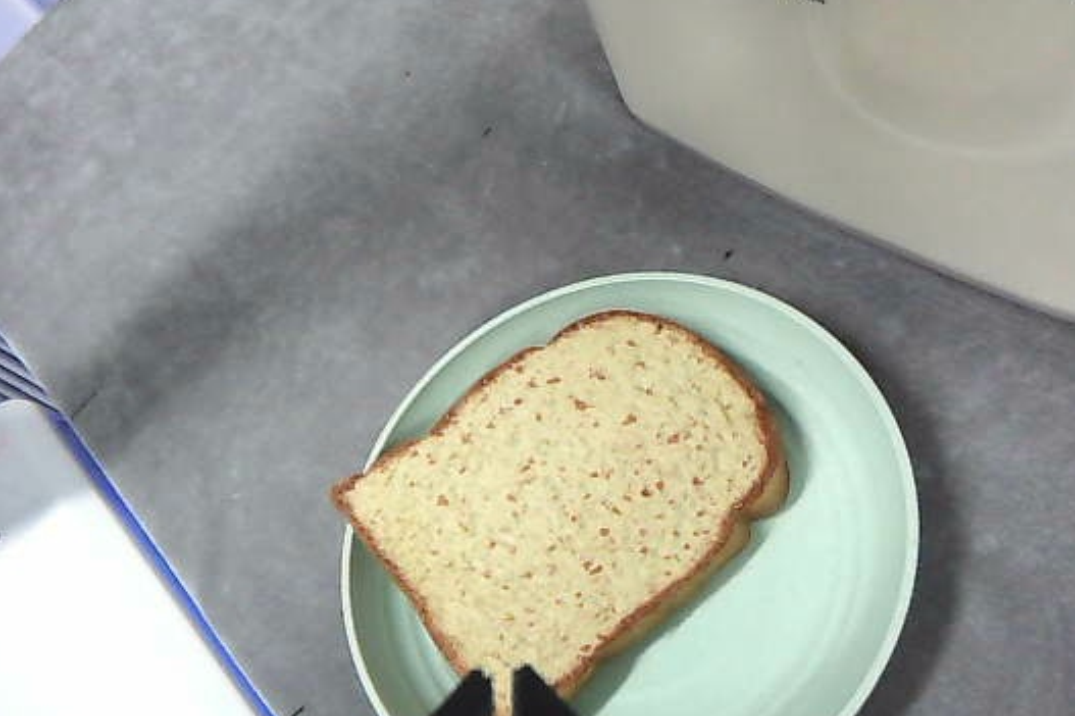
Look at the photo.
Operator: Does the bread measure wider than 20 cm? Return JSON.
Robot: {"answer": false}
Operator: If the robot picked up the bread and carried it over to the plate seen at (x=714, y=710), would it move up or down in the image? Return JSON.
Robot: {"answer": "down"}
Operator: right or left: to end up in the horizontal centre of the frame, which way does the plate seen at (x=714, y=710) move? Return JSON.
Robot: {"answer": "left"}
